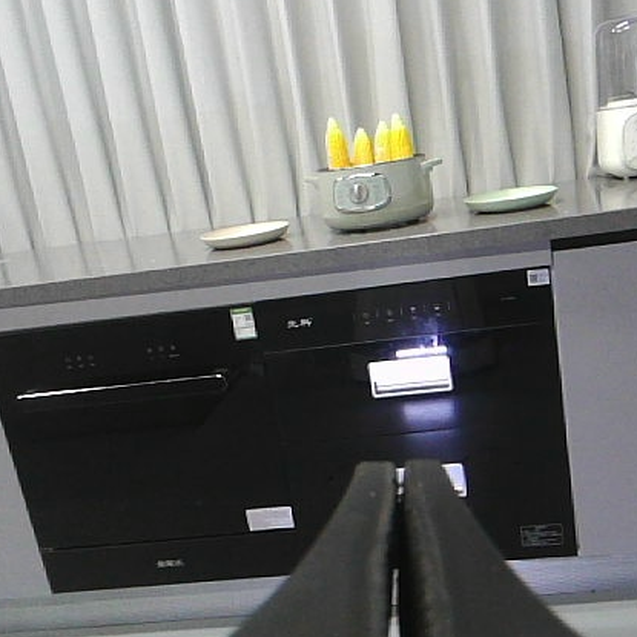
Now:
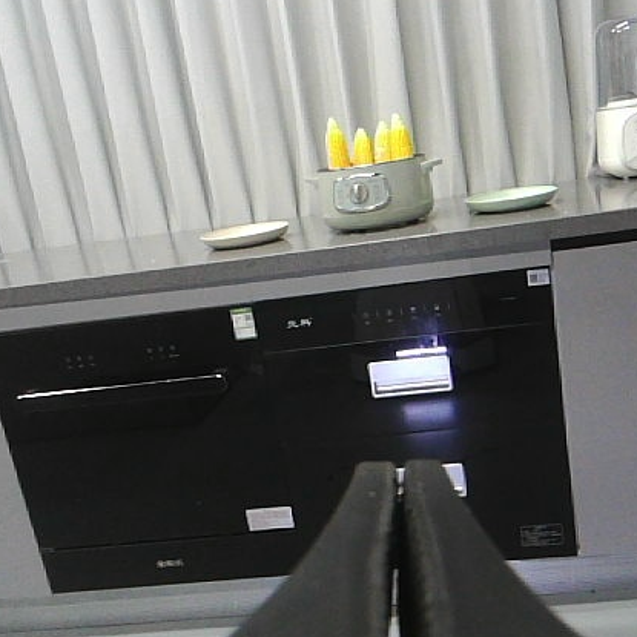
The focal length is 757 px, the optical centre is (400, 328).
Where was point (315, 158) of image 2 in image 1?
[315, 158]
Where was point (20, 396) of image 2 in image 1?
[20, 396]
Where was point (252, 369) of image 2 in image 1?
[252, 369]
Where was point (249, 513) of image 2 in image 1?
[249, 513]
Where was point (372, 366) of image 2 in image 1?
[372, 366]
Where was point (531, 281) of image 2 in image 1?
[531, 281]
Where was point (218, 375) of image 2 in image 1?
[218, 375]
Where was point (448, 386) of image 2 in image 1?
[448, 386]
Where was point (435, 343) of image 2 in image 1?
[435, 343]
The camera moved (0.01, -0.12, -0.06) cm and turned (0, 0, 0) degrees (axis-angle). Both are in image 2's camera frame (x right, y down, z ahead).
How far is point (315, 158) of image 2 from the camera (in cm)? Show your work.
Match in image 1: (315, 158)
Lens distortion: small
Corrected for the turn = (315, 158) rotated by (0, 0, 0) degrees = (315, 158)
Disparity in x = 315 - 315 = 0 px, too small to triangulate
Depth by eye: about 204.7 cm
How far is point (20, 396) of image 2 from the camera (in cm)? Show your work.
Match in image 1: (20, 396)
Lens distortion: small
Corrected for the turn = (20, 396) rotated by (0, 0, 0) degrees = (20, 396)
Disparity in x = 20 - 20 = 0 px, too small to triangulate
Depth by eye: about 160.7 cm
